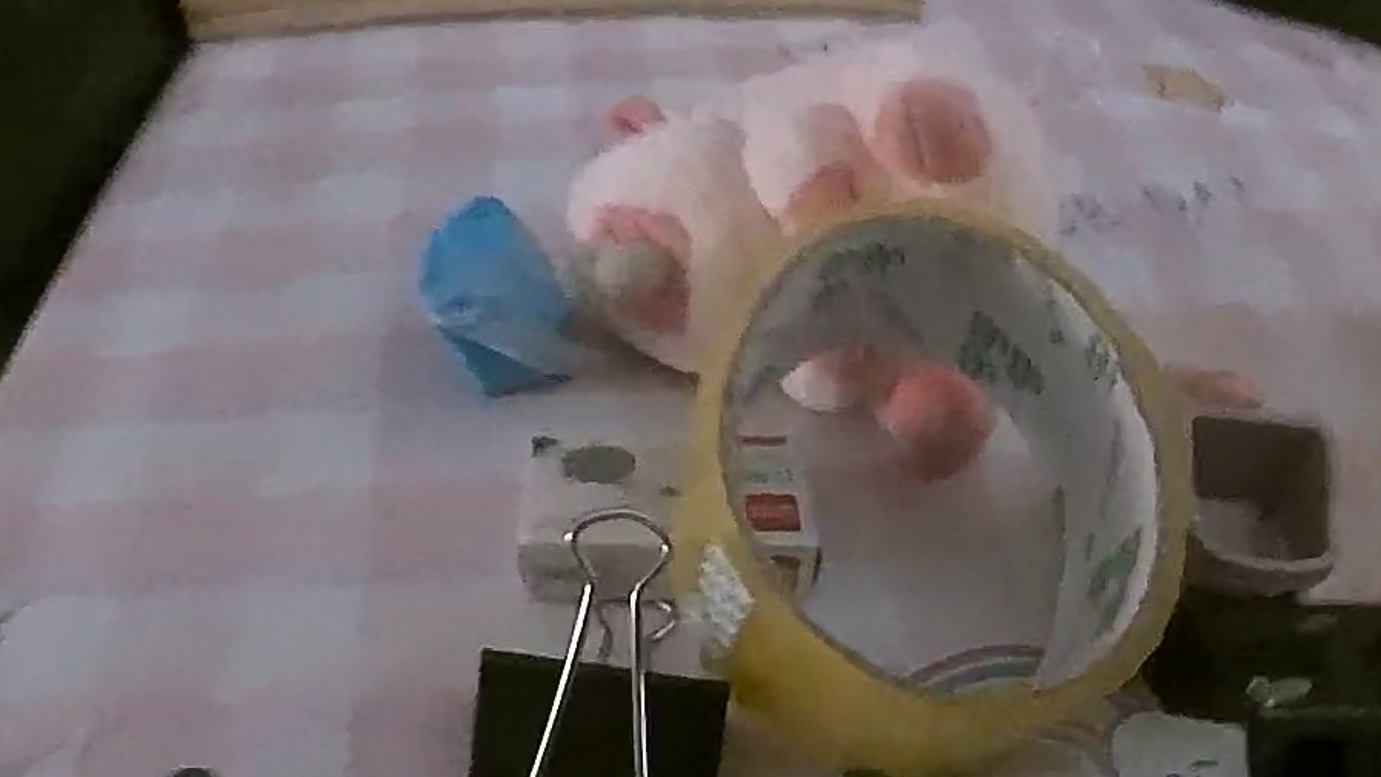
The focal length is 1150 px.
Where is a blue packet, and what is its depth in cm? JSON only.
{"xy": [492, 293], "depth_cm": 24.8}
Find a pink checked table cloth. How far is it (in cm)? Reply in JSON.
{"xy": [288, 476], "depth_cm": 24.8}
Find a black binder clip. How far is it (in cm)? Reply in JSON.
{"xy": [598, 743], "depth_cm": 18.3}
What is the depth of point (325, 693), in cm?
20.9
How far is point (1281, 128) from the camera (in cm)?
34.5
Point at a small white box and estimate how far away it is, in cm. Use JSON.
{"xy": [589, 514], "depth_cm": 22.5}
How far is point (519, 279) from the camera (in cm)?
25.1
